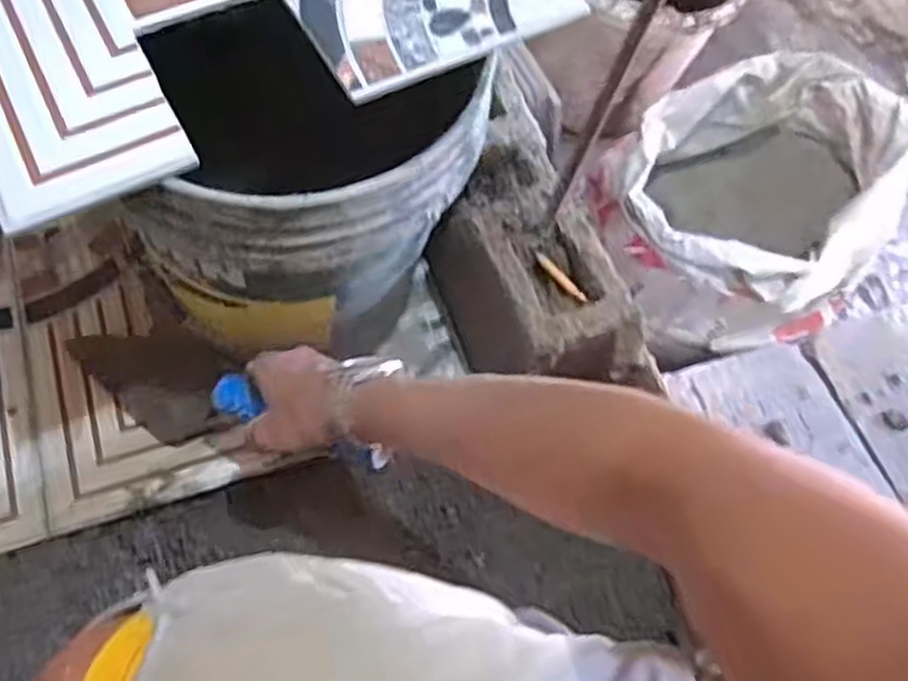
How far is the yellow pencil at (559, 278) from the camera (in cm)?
68.4
